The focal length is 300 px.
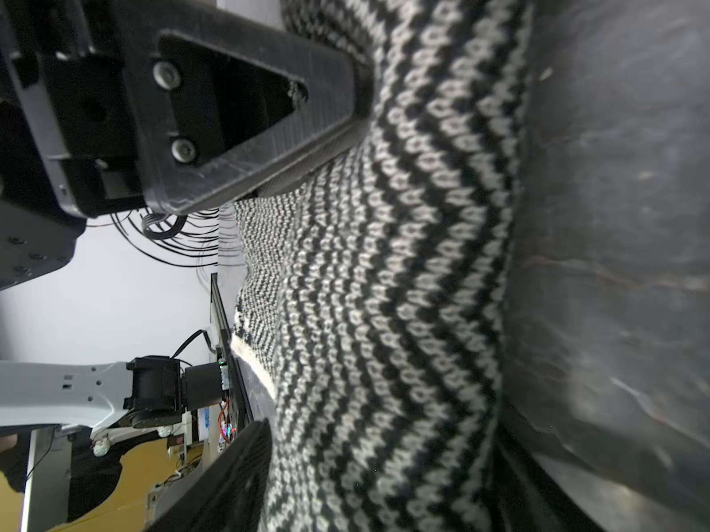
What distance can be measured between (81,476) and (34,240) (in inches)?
51.30

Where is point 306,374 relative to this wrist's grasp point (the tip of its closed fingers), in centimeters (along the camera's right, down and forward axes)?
(-2.3, -1.8, 0.3)

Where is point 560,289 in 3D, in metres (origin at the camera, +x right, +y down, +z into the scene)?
(0.055, 0.006, 0.075)

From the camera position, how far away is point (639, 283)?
0.201 feet

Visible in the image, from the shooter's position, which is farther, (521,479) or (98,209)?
(98,209)

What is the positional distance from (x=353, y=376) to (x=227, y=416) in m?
0.530

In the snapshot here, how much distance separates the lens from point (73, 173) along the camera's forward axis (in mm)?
108

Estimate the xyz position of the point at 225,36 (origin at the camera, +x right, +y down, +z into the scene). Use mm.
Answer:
(-39, -66, 95)

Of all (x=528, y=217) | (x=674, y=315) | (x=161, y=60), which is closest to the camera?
(x=674, y=315)

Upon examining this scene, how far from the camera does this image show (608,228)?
66mm

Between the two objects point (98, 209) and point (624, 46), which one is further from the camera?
point (98, 209)

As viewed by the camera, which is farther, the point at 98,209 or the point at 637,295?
the point at 98,209

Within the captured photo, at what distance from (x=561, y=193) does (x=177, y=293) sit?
848 mm

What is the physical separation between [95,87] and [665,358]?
175 millimetres

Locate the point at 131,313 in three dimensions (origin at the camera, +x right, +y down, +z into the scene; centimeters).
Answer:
(-52.5, 10.4, 74.4)

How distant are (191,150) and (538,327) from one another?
124 millimetres

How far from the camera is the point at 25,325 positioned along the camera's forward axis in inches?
26.68

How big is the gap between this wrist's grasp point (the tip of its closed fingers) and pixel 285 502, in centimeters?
3.4

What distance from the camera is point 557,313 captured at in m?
0.076

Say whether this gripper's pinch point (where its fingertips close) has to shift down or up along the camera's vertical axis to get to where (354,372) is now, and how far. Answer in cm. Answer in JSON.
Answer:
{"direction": "up", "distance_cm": 2.2}

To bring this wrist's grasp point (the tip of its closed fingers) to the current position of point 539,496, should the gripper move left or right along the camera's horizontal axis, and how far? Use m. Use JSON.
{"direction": "right", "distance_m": 0.033}

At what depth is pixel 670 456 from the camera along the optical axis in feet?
0.188

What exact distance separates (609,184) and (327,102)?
0.237ft

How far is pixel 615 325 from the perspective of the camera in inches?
2.57

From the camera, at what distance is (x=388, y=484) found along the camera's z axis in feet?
0.250

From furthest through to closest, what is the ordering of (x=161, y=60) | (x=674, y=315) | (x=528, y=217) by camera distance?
(x=161, y=60)
(x=528, y=217)
(x=674, y=315)

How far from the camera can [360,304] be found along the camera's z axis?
85mm
